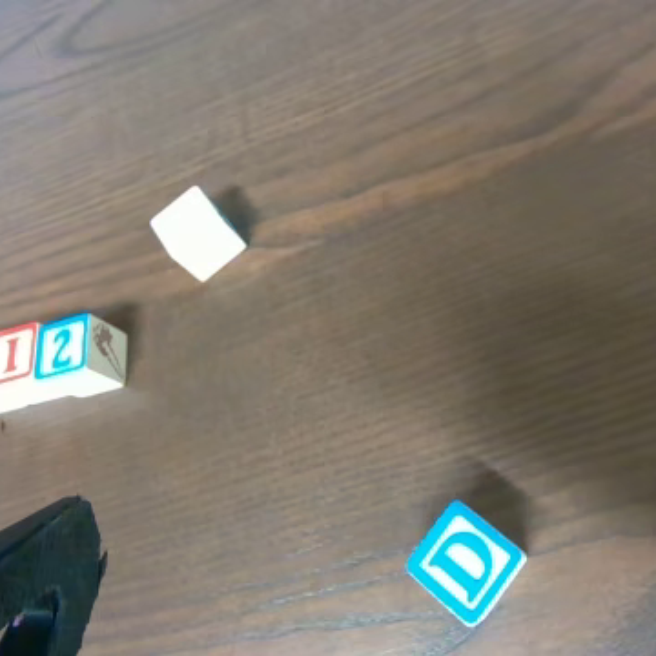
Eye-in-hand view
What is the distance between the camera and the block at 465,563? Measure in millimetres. I'd estimate 199 millimetres.
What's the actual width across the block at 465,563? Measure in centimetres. About 3.0 centimetres.
